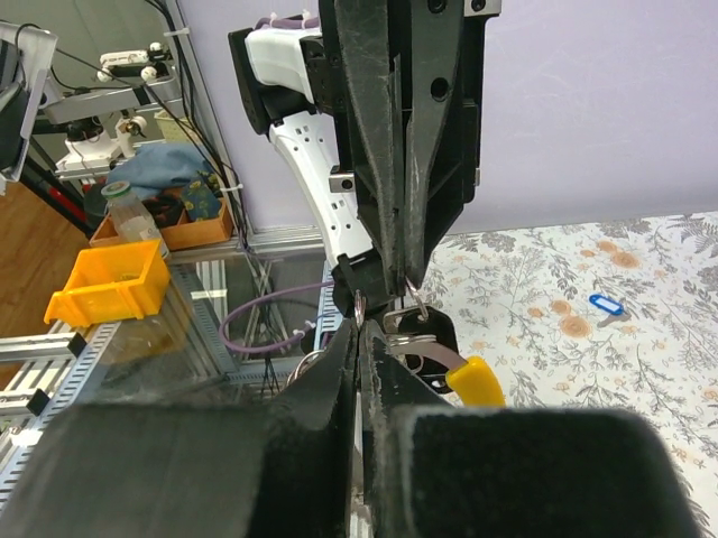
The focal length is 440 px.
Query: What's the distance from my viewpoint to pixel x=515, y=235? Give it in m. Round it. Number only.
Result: 0.78
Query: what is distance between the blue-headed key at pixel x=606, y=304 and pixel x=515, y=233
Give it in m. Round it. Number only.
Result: 0.21
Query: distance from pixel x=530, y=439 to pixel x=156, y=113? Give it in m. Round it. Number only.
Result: 1.38
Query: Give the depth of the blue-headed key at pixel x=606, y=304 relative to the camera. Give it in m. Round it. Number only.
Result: 0.62
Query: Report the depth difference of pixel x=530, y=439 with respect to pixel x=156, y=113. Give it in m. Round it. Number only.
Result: -1.17
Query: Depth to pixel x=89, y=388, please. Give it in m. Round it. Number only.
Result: 0.62
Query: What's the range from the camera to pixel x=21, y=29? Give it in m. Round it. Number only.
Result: 0.52
